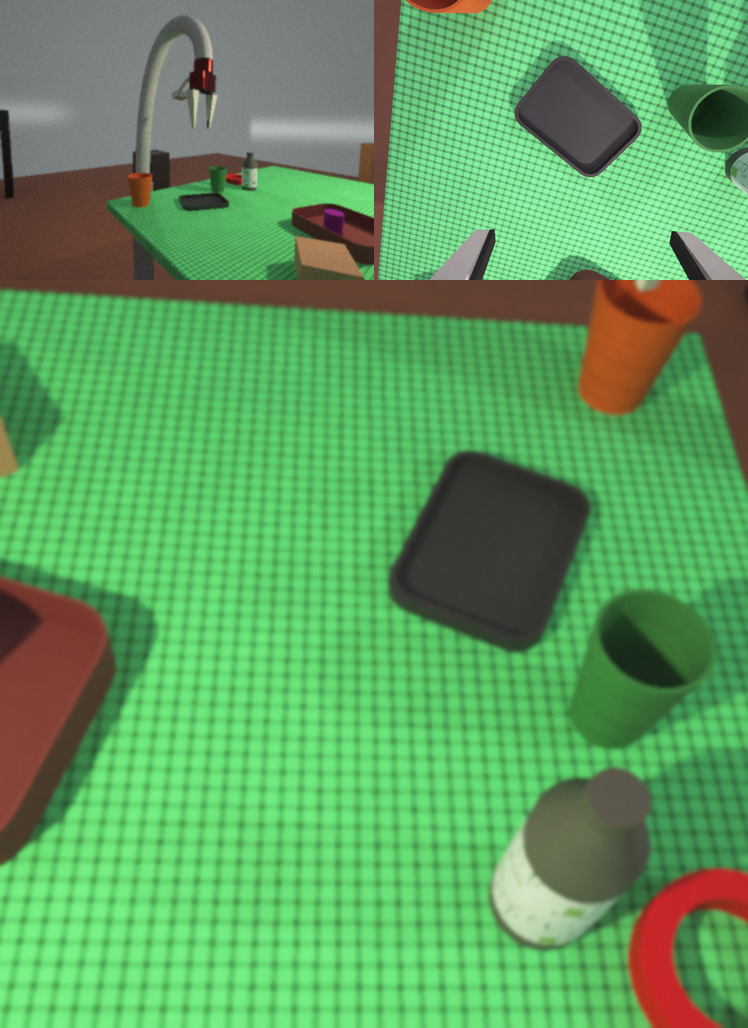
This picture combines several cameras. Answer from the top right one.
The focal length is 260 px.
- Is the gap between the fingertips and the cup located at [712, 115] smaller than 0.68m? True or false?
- true
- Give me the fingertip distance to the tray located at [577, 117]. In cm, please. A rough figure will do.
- 26cm
